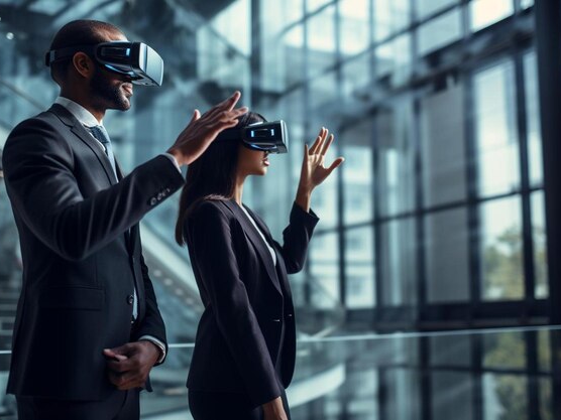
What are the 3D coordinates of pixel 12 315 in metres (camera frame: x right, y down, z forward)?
(-2.97, 1.18, 8.58)

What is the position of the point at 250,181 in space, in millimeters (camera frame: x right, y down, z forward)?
(-498, -472, 12978)

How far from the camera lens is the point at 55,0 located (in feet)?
31.1

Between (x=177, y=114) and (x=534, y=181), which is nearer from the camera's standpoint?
(x=177, y=114)

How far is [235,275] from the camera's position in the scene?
2.09m

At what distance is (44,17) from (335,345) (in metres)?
5.21

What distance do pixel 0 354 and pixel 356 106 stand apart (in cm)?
1333

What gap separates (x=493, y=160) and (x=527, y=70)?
5.19ft

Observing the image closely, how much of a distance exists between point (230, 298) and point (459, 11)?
1324 centimetres

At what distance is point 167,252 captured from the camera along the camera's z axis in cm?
896

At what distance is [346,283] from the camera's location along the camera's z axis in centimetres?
1604

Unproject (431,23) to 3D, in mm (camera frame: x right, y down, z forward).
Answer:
(2885, -3571, 14914)

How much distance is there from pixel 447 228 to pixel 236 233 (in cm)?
1258

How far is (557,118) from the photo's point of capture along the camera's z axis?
7.77 metres

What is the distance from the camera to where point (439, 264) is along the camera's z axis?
1460 cm

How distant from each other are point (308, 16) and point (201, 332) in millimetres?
14059

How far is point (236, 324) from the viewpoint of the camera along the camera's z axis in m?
2.05

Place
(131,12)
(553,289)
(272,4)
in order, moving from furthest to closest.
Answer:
(272,4) → (131,12) → (553,289)

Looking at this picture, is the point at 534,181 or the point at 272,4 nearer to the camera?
the point at 534,181

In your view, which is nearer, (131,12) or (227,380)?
(227,380)

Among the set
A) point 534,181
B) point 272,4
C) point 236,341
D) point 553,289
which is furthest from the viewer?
point 272,4

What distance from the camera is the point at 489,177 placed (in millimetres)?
13292

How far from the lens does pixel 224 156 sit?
7.60 feet
